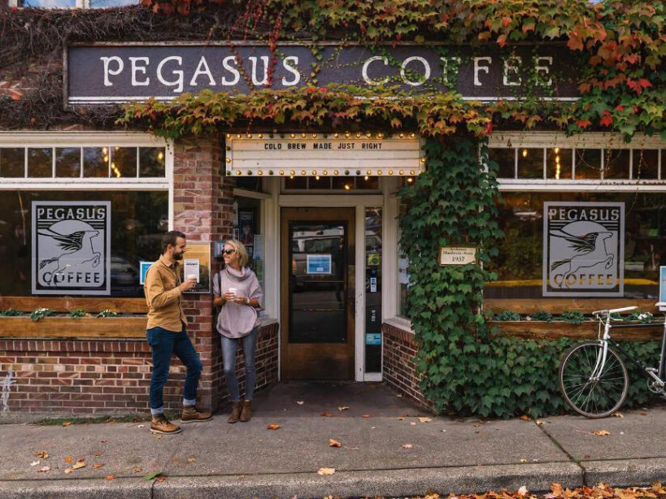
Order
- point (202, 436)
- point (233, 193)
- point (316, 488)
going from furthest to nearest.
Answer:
point (233, 193), point (202, 436), point (316, 488)

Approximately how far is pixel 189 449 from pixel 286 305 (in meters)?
2.62

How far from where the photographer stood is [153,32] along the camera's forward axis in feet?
19.3

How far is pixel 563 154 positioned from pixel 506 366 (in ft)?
7.97

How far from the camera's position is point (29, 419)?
585 cm

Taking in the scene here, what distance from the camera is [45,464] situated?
4606 millimetres

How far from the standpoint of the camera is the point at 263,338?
6.79 meters

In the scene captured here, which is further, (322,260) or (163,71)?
(322,260)

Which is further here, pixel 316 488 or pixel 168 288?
pixel 168 288

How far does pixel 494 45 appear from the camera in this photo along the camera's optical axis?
18.7ft

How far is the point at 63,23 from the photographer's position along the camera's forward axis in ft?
19.1

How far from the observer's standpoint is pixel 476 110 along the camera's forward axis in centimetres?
557

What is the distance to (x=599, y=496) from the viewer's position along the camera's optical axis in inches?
160

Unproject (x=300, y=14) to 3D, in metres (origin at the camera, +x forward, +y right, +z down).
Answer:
(5.80, -0.35, -2.52)

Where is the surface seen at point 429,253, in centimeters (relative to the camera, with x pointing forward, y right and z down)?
(575, 104, 5)

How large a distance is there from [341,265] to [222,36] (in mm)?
3108

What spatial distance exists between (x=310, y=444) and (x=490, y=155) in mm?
3551

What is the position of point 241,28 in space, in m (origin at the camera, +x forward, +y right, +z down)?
(5.82, -0.98, -2.37)

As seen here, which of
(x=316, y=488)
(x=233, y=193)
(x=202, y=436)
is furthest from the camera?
(x=233, y=193)

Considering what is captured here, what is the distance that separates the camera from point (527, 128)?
223 inches

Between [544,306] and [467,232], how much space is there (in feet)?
4.30

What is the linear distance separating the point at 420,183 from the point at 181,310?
2786 mm
